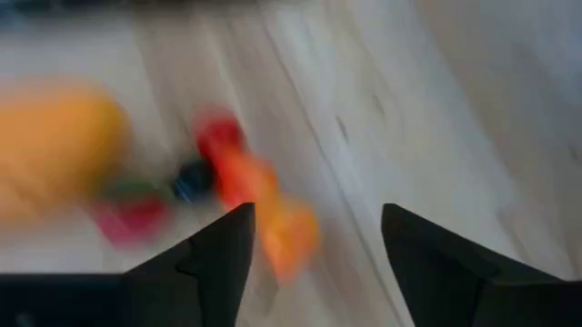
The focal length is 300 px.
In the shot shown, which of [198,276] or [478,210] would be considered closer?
[198,276]

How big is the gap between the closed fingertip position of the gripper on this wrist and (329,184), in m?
0.06

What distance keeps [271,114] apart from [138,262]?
0.349 feet

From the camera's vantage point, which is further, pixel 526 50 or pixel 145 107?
pixel 526 50

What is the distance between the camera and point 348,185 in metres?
0.17

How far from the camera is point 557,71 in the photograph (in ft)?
0.64

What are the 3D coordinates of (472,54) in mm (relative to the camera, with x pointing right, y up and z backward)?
(120, 73, -194)

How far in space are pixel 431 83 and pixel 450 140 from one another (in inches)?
1.52

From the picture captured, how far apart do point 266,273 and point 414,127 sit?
121mm

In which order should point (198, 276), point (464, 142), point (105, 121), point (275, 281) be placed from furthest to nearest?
point (464, 142) > point (275, 281) > point (105, 121) > point (198, 276)

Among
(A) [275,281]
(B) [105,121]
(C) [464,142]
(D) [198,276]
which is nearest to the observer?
(D) [198,276]

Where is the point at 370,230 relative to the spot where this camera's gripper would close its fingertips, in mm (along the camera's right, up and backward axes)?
(33, -18, -54)

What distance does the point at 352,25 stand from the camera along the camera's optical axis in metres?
0.19

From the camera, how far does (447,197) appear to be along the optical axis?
0.561 ft

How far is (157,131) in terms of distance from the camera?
0.17m

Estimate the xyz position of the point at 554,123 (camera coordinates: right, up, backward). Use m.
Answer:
(0.168, 0.027, -0.187)

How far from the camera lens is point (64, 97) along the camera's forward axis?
0.12 metres

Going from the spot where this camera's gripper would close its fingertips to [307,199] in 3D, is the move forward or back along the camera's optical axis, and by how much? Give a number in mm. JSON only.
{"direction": "forward", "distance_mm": 56}

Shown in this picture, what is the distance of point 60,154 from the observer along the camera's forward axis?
0.12 meters

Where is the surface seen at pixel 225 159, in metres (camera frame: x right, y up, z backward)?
(-0.032, 0.003, -0.145)

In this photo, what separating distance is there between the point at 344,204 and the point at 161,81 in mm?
129

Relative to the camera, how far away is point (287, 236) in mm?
134

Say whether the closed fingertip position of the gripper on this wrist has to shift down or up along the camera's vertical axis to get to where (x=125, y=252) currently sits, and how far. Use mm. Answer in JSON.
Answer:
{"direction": "down", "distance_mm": 27}

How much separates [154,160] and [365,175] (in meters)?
0.12

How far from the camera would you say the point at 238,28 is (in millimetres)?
186

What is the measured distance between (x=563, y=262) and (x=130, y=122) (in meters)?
0.26
